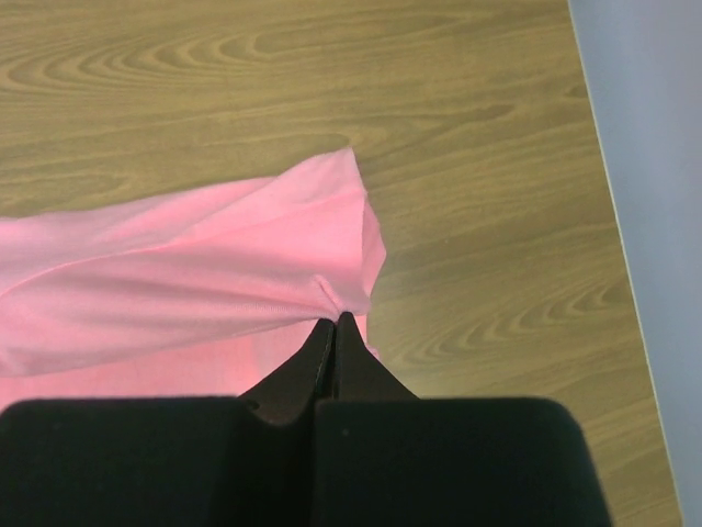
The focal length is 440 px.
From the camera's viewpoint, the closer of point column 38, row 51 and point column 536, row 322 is point column 38, row 51.
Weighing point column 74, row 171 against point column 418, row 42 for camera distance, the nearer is point column 74, row 171.
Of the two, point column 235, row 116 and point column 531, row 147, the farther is point column 531, row 147.
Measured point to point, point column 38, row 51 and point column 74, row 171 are 79 mm apart.
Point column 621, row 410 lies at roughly 343 mm from the camera.
